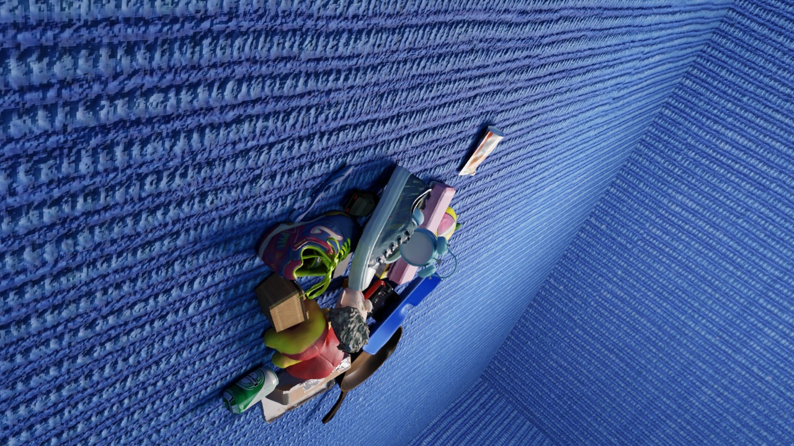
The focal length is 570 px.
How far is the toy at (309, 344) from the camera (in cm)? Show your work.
Opposite edges: (272, 361), (327, 316)
Physical span parallel to the image plane ≈ 14.1 cm
Apparent span = √((327 − 272)² + (361 − 316)²) = 71 px
Depth = focal length × physical span ÷ apparent span = 570 × 14.1 ÷ 71 = 113.2 cm
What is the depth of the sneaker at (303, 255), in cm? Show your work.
Opposite edges: (339, 211), (287, 279)
Physical span parallel to the image plane ≈ 13.8 cm
Apparent span = √((339 − 287)² + (279 − 211)²) = 86 px
Depth = focal length × physical span ÷ apparent span = 570 × 13.8 ÷ 86 = 91.5 cm
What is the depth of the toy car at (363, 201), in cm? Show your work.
Opposite edges: (367, 191), (354, 216)
Physical span parallel to the image plane ≈ 4.9 cm
Apparent span = √((367 − 354)² + (216 − 191)²) = 28 px
Depth = focal length × physical span ÷ apparent span = 570 × 4.9 ÷ 28 = 99.8 cm
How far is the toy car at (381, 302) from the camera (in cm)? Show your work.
Opposite edges: (395, 286), (369, 314)
Physical span parallel to the image plane ≈ 8.6 cm
Apparent span = √((395 − 369)² + (314 − 286)²) = 38 px
Depth = focal length × physical span ÷ apparent span = 570 × 8.6 ÷ 38 = 129.0 cm
